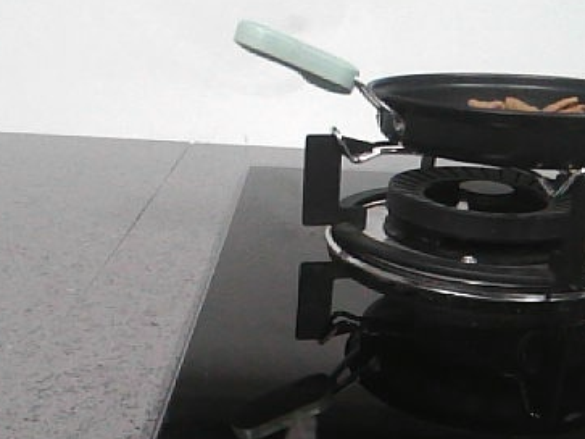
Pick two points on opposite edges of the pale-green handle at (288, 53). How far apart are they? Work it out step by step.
Real size ≈ 6.3 cm
Opposite edges: (235, 30), (355, 83)
Size in the image = √((355 - 235)² + (83 - 30)²) = 131 px
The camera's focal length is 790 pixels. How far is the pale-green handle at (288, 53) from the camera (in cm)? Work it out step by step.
Distance from the camera = focal length · real size / size in the image = 790 · 6.3 / 131 = 38.0 cm
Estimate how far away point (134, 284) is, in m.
0.404
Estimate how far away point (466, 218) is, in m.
0.402
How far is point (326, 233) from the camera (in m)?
0.462
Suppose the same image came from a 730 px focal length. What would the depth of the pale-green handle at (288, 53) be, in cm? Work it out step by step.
Distance from the camera = focal length · real size / size in the image = 730 · 6.3 / 131 = 35.1 cm
